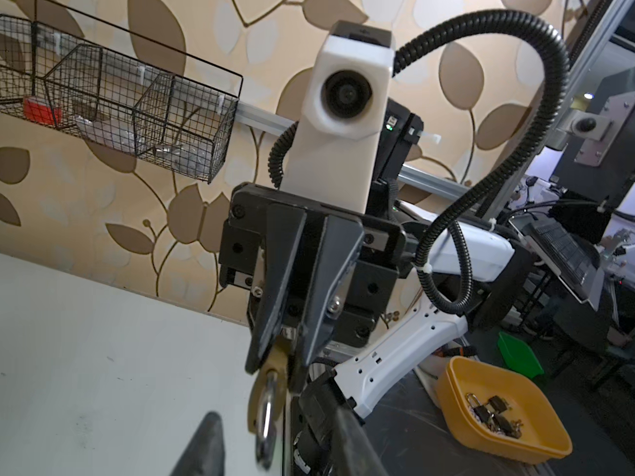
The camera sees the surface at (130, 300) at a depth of 65 cm.
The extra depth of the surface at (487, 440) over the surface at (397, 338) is 17 cm.
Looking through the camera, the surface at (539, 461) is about 69 cm away.
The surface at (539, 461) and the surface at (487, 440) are 13 cm apart.
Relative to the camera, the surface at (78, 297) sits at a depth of 60 cm.
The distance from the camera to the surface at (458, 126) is 66 cm.
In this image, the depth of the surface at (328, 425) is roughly 44 cm.
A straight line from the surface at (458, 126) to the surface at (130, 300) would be 73 cm long.
